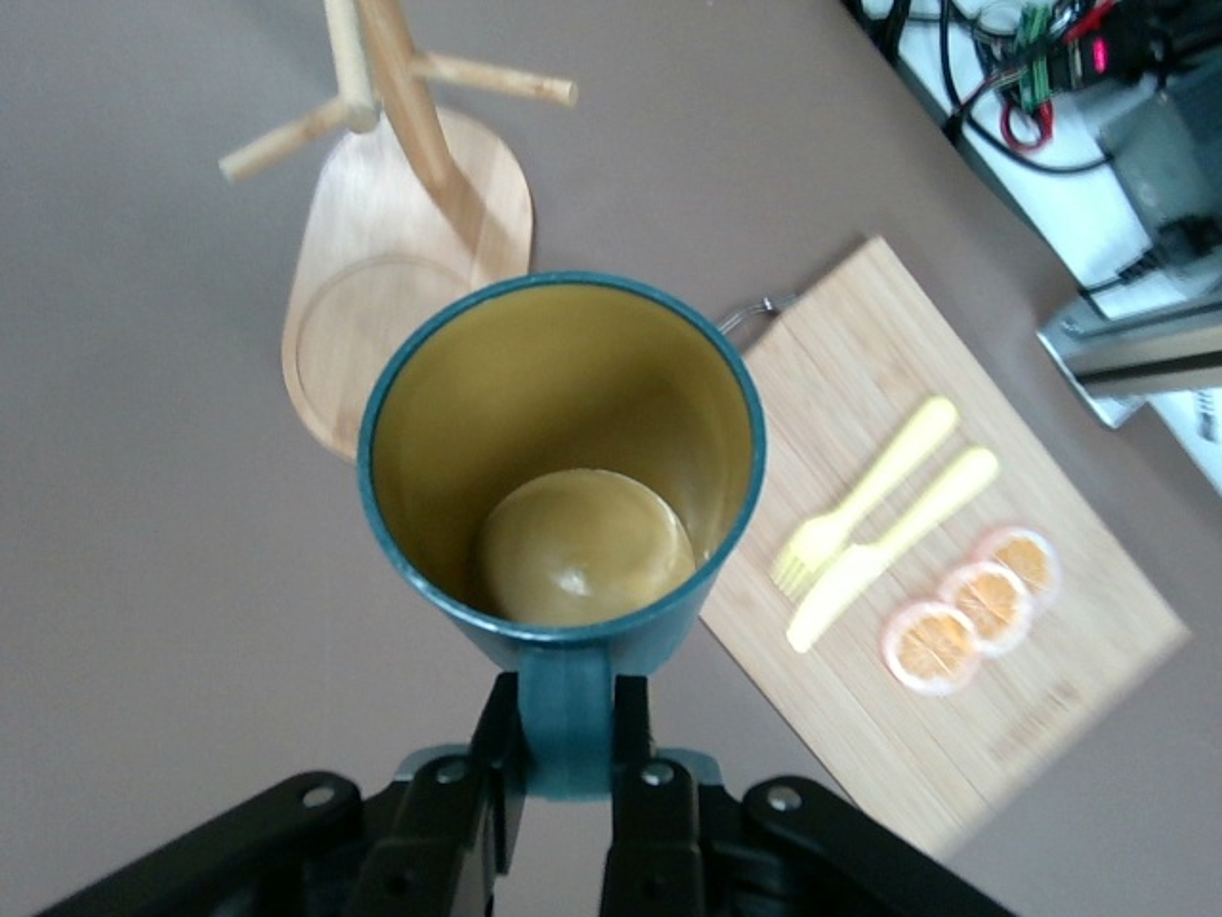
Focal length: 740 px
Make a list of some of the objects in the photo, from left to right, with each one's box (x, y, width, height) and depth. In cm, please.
- wooden mug rack: [220, 0, 357, 460]; 44.2 cm
- wooden cutting board: [703, 239, 485, 617]; 46.2 cm
- yellow fork: [771, 395, 188, 205]; 45.5 cm
- yellow knife: [787, 447, 212, 206]; 45.9 cm
- orange slice: [882, 600, 99, 95]; 46.6 cm
- orange slice: [938, 560, 97, 97]; 46.7 cm
- orange slice: [972, 525, 90, 88]; 47.1 cm

